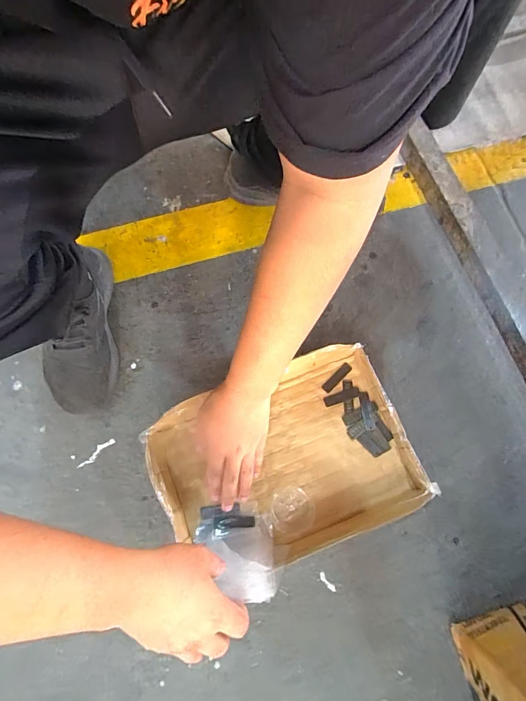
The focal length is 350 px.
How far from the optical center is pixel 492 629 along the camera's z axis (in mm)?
433

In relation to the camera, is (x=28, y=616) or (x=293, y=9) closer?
(x=293, y=9)

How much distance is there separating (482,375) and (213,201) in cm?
58.0

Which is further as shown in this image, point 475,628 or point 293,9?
point 475,628

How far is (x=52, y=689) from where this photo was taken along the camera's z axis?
47.0cm

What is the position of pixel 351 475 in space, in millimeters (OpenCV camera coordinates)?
(137, 192, 537)

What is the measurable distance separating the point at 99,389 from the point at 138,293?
0.190m

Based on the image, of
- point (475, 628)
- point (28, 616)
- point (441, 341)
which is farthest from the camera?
point (441, 341)

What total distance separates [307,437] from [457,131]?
2.354 feet

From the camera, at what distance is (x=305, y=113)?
225 millimetres

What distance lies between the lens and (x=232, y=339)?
60.2 cm

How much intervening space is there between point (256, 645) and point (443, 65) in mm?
649

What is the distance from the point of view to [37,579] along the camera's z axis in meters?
0.246

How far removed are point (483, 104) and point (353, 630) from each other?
102.1cm

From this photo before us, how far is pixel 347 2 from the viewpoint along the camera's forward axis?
176mm

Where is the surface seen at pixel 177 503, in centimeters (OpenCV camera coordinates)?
(-12.8, 22.9, 52.2)

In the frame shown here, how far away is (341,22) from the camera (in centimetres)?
18.3

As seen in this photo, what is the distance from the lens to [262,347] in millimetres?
385

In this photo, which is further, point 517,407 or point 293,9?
point 517,407

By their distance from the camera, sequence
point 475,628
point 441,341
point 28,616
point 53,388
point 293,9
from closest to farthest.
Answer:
point 293,9, point 28,616, point 475,628, point 53,388, point 441,341

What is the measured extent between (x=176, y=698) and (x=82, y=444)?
36.9 centimetres

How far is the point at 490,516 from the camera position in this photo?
50.6cm

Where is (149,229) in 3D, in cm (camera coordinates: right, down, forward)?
(-21.6, -22.9, 66.2)
